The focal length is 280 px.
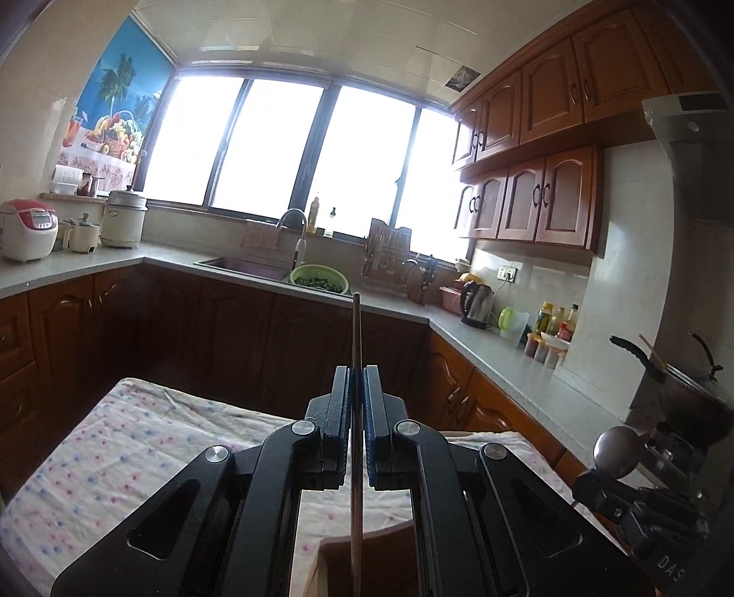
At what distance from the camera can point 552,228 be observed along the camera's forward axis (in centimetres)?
90.3

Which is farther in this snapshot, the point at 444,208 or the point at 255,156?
the point at 444,208

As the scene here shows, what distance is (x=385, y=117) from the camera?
179.1 centimetres

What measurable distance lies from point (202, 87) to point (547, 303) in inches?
109.10

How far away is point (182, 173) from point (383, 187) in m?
1.52

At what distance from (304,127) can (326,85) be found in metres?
0.40

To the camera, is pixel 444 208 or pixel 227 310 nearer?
pixel 227 310

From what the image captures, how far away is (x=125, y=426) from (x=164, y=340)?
110.8 centimetres

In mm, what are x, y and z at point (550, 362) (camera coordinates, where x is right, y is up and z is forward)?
(757, -233, 876)

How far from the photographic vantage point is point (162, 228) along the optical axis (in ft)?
5.27

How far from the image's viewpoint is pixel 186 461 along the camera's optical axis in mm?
263

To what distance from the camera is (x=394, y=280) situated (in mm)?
1641

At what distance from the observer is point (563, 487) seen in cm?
31.4

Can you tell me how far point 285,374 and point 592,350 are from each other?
1.28 metres

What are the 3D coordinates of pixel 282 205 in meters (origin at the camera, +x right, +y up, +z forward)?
(-0.493, 0.661, 1.852)

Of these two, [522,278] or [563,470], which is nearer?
[563,470]

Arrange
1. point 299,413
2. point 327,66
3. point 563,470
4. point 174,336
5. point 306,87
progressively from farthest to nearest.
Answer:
point 306,87, point 327,66, point 299,413, point 174,336, point 563,470

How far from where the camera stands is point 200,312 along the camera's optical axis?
1.17m

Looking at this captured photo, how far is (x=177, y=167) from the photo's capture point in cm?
167.3

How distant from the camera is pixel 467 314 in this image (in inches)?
54.55

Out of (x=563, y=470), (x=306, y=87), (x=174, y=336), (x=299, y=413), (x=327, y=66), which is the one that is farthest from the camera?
(x=306, y=87)

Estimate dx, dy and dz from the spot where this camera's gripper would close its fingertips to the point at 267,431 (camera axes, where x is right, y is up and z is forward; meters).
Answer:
(-0.126, -0.157, 0.243)

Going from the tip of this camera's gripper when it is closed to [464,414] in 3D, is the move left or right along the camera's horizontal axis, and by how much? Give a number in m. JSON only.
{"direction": "right", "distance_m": 0.372}

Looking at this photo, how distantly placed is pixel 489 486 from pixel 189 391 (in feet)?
5.12

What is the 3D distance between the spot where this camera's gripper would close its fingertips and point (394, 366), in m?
1.23

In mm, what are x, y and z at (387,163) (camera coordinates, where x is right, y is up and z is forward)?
(246, 994, 1867)

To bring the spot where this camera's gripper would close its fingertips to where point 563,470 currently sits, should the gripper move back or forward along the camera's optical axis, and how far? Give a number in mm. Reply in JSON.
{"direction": "forward", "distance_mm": 264}
